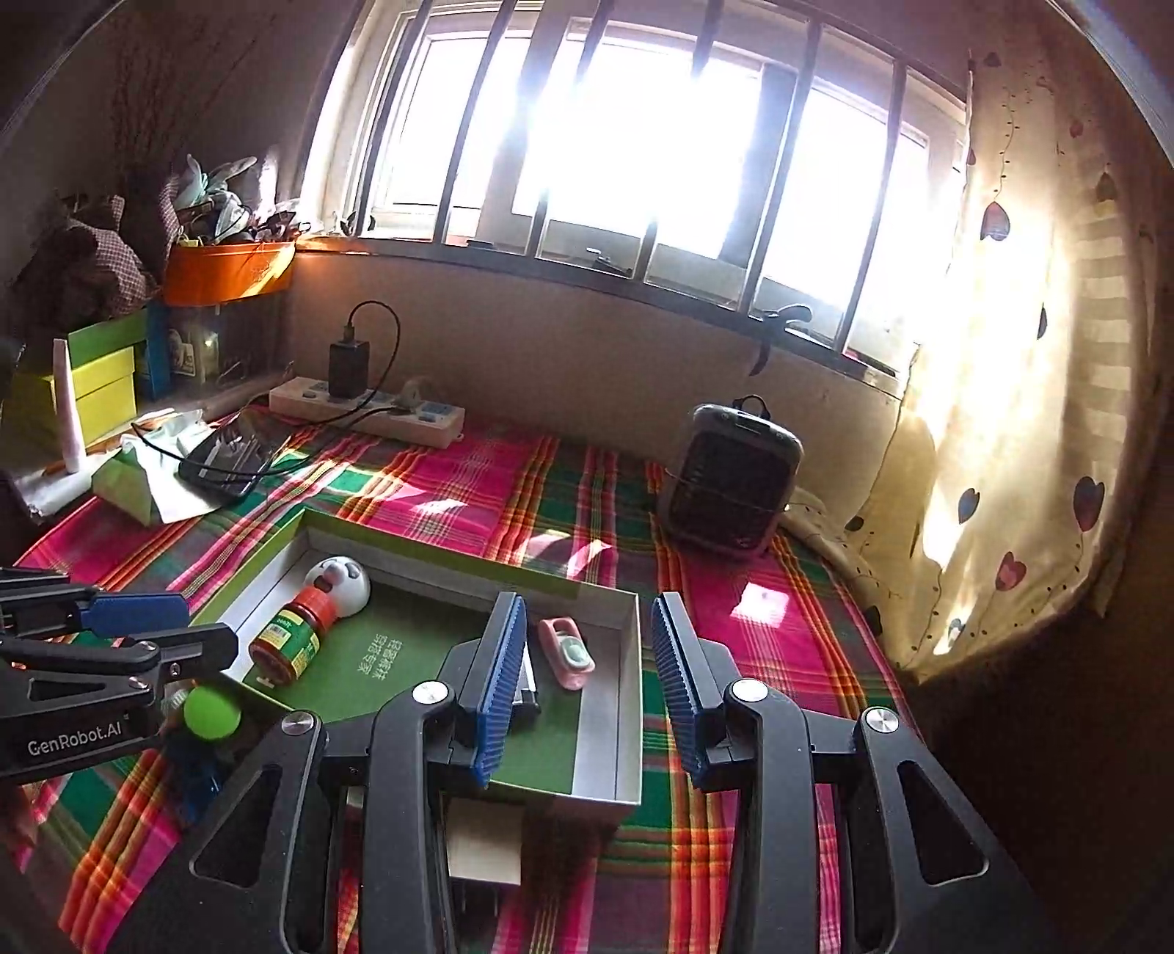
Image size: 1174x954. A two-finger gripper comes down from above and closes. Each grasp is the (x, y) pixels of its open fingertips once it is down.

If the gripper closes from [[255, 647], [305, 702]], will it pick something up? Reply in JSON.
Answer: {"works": true}

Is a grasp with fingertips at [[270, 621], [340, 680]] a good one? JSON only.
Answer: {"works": true}

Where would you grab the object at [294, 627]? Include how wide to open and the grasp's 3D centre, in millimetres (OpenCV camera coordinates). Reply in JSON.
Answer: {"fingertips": [[262, 616], [360, 655]], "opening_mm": 72, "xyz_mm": [-160, 84, 218]}

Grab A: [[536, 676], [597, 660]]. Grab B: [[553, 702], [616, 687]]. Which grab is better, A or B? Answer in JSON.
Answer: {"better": "A", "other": "slips"}

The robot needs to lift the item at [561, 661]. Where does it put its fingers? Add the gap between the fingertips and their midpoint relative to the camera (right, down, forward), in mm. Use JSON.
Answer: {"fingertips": [[532, 666], [591, 652]], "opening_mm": 41, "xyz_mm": [-13, 102, 263]}

